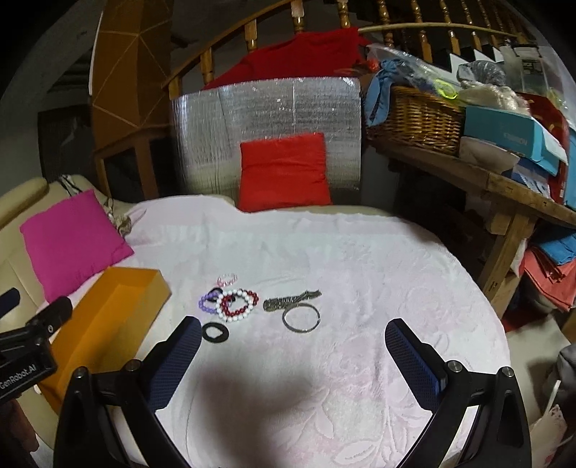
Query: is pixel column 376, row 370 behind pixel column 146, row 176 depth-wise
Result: nope
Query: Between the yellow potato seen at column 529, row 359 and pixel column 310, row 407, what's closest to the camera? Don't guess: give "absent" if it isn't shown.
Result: absent
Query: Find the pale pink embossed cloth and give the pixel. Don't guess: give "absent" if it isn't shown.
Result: column 359, row 274
